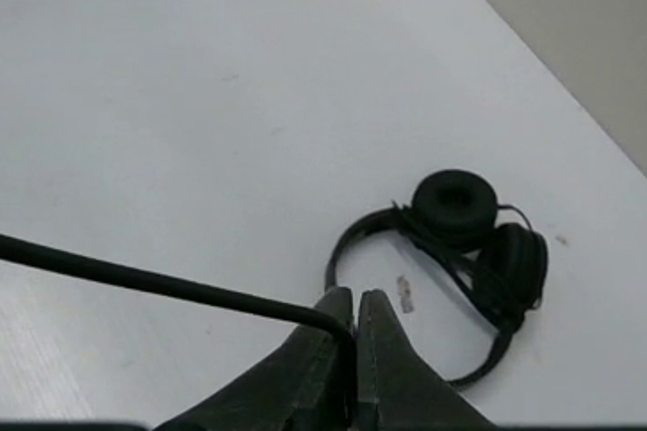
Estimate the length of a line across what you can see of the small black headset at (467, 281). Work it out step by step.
Actual size ≈ 13.8 cm
Edge pixels: (375, 211), (521, 323)
Apparent size = √((521 - 375)² + (323 - 211)²) = 184 px
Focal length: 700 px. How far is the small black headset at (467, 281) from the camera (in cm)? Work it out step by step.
Distance from the camera = focal length · actual size / apparent size = 700 · 13.8 / 184 = 52.5 cm
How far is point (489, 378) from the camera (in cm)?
52.3
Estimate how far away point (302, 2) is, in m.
0.671
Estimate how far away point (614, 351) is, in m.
0.571
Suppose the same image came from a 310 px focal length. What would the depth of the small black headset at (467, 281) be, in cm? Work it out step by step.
Distance from the camera = focal length · actual size / apparent size = 310 · 13.8 / 184 = 23.2 cm
